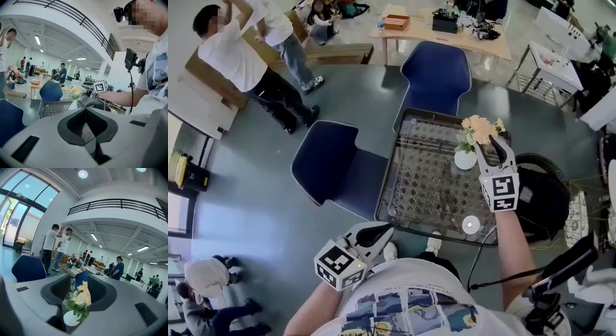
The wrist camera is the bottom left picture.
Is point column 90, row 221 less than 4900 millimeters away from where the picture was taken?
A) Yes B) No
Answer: A
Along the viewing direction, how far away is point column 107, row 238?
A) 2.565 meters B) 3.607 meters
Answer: B
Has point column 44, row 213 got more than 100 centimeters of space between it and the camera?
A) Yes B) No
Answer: A
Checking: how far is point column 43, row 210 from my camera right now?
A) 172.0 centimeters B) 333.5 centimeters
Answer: A
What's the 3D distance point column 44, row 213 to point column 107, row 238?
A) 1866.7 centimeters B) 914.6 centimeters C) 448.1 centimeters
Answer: C
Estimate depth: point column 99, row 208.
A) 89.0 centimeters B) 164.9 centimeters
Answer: B
